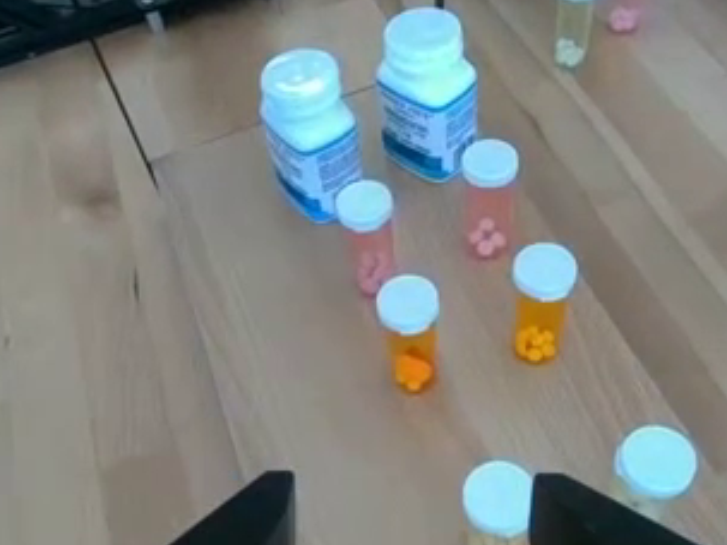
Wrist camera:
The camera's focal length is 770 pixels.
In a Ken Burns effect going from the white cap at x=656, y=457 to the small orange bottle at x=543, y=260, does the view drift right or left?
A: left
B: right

A

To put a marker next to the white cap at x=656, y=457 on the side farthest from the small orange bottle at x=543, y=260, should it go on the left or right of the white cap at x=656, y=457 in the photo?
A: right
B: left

A

